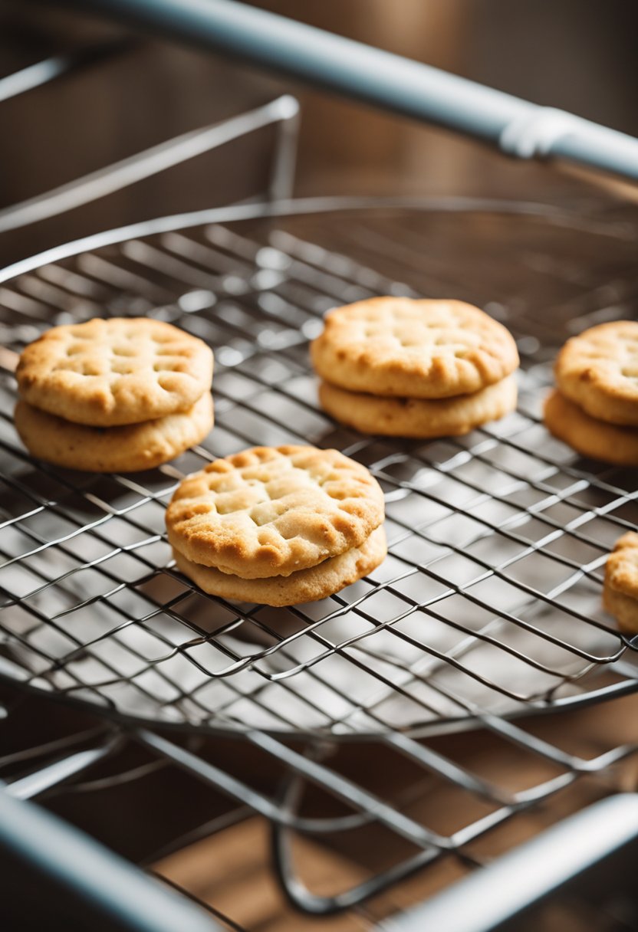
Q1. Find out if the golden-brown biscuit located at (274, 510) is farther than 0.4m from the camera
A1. Yes

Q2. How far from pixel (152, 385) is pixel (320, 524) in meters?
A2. 0.075

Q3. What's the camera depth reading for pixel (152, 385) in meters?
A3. 0.502

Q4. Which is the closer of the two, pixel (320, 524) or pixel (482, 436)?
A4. pixel (320, 524)

